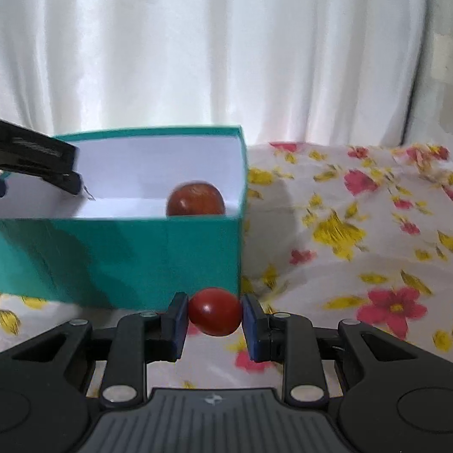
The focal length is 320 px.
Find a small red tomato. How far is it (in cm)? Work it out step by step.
Position in the image: (214, 310)
Edge pixels: (215, 287), (215, 336)
Span in pixels = 336 - 287 = 49 px
Physical span ≈ 2.0 cm
Distance from the camera = focal length · physical span / span in pixels = 320 · 2.0 / 49 = 13.1 cm
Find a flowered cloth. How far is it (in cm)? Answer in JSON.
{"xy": [388, 239], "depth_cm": 36.4}
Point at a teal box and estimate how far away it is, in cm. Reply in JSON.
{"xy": [108, 247], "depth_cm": 24.2}
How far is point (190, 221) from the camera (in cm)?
22.4
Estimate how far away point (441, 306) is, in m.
0.269
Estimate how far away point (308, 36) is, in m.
0.454
